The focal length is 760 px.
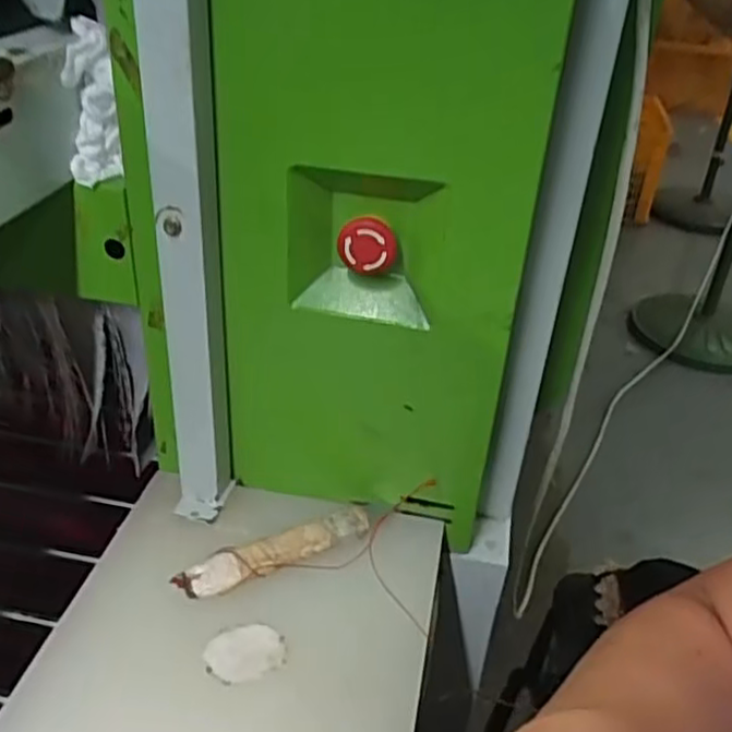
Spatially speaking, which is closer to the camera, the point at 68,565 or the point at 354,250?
the point at 354,250

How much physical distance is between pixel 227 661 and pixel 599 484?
1419 mm

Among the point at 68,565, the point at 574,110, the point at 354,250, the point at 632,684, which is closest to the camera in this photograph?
the point at 632,684

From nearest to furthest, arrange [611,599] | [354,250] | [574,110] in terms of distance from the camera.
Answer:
[574,110], [354,250], [611,599]

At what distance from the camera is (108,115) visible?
1.549 feet

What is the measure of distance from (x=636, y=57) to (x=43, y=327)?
1.525ft

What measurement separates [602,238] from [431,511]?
0.242 metres

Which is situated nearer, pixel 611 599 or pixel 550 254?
pixel 550 254

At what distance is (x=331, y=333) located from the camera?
51.8 cm

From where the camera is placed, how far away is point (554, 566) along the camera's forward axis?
1557mm

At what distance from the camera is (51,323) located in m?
0.582

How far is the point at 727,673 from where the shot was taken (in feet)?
1.167

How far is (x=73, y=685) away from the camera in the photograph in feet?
1.533

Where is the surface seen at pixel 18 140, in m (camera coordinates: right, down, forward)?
(-0.198, -0.129, 0.433)

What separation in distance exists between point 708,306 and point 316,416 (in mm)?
1980

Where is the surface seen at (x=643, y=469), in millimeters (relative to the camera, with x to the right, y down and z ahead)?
(665, 249, 1829)

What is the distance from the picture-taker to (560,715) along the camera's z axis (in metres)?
0.289

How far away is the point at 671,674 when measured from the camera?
342mm

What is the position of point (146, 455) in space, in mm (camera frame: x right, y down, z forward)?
(-189, 77, 654)

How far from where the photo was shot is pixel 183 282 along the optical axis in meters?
0.497

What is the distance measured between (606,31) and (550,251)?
134mm

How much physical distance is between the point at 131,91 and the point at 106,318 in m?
0.198

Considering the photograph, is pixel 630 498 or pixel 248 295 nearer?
pixel 248 295
